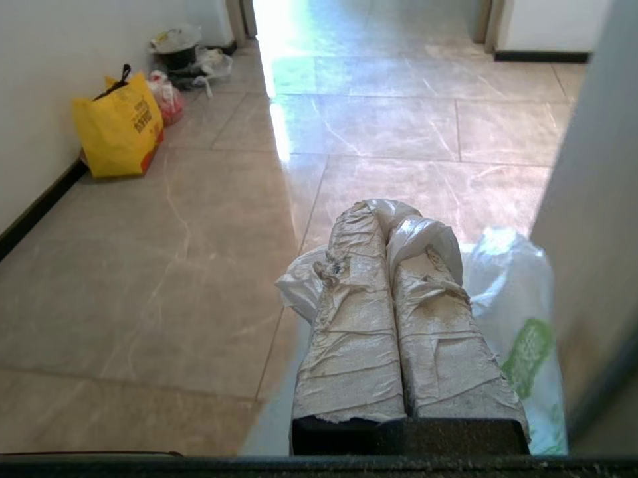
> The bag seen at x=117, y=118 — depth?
4.0 ft.
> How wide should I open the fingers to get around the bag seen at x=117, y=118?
0.9 ft.
